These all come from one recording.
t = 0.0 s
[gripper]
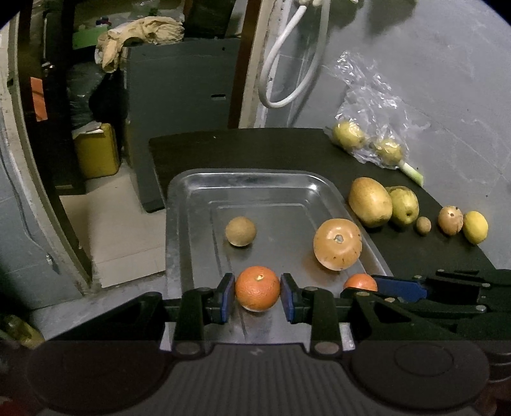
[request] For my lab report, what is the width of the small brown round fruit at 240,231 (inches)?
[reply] 1.1
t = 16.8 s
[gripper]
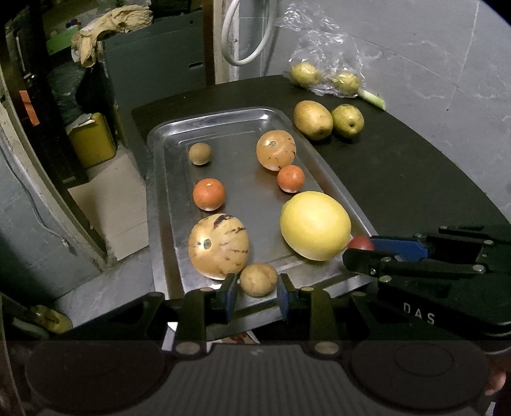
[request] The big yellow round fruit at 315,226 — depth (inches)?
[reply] 6.8
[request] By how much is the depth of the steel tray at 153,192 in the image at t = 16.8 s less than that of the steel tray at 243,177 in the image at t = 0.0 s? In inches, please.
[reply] 2.1
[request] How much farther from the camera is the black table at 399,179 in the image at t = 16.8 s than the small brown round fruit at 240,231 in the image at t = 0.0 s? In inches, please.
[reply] 3.3
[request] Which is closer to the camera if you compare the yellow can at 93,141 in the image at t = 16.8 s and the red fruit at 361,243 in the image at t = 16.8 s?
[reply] red fruit
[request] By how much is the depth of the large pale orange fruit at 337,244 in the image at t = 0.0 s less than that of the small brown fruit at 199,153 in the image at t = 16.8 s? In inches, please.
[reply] 2.6
